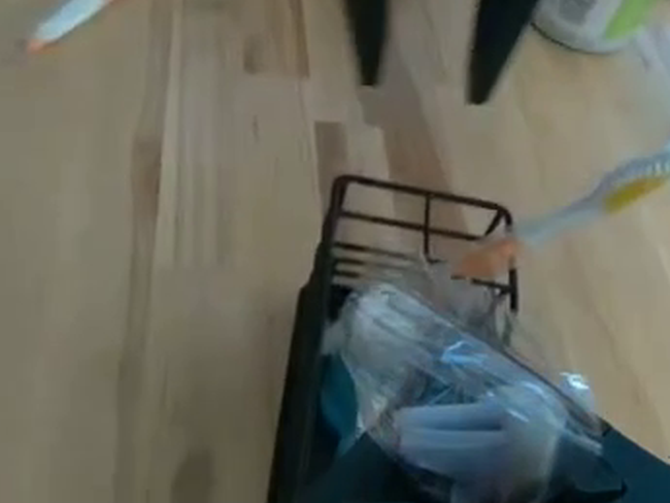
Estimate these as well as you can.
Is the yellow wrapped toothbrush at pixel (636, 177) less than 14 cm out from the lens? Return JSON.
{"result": false}

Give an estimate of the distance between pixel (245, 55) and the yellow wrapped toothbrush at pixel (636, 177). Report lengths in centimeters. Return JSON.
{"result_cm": 29.8}

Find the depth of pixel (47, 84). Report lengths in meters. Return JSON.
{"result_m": 0.381}

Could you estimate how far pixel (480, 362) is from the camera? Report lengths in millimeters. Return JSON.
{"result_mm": 96}

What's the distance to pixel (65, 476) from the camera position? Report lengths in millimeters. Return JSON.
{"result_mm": 266}

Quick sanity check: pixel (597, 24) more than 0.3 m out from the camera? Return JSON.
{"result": true}

